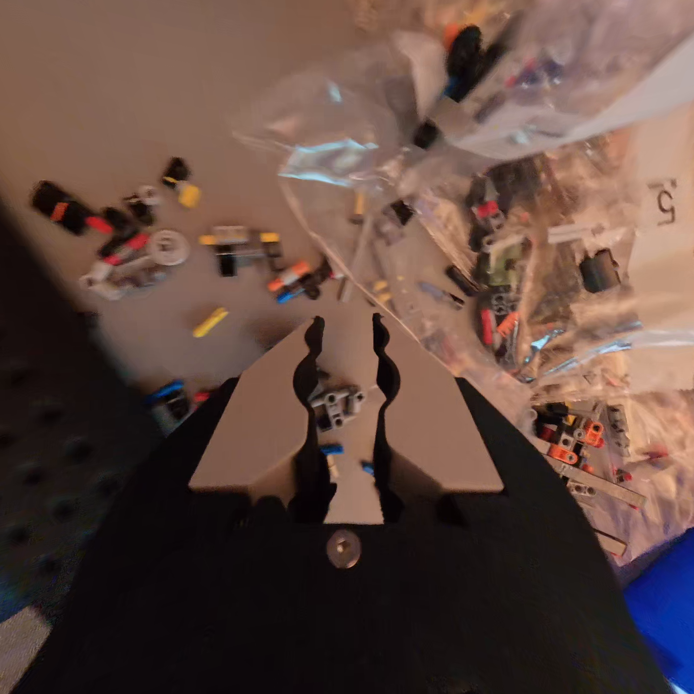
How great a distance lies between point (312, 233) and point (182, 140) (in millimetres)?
83

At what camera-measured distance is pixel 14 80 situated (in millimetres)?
140

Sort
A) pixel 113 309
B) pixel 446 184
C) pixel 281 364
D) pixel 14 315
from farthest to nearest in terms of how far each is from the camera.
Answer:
1. pixel 446 184
2. pixel 113 309
3. pixel 14 315
4. pixel 281 364

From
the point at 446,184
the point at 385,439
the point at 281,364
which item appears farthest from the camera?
the point at 446,184

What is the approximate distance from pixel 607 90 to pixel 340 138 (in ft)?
0.40

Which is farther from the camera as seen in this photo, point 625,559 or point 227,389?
point 625,559

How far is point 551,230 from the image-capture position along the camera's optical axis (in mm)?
170

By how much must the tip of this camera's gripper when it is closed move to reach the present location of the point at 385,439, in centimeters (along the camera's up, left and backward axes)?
(-3.8, -0.9, 7.9)

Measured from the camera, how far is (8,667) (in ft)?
0.58

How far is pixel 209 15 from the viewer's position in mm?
154

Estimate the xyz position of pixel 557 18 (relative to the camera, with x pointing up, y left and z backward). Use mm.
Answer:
(148, -95, -131)

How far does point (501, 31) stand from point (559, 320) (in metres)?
0.16

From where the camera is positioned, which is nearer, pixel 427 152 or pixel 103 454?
pixel 103 454

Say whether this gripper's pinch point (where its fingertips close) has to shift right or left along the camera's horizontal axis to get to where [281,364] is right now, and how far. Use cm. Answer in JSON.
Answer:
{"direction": "left", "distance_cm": 2.3}

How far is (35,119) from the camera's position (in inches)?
5.65

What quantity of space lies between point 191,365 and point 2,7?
0.19 m

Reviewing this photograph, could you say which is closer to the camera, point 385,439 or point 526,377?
point 385,439

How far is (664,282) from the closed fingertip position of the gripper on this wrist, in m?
0.20

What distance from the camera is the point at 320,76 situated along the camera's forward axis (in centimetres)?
16.8

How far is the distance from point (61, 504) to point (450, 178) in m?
0.28

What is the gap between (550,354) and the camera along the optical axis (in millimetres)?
192

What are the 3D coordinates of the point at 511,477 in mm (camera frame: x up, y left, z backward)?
(-29, -37, -65)

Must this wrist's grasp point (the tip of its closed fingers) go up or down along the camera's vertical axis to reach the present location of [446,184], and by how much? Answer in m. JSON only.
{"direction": "up", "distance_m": 0.087}

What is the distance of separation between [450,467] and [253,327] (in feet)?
0.46

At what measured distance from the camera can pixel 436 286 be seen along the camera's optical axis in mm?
193

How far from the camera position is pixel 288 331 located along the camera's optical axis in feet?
0.59

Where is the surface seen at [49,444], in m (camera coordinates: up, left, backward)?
(-0.046, 0.140, -0.138)
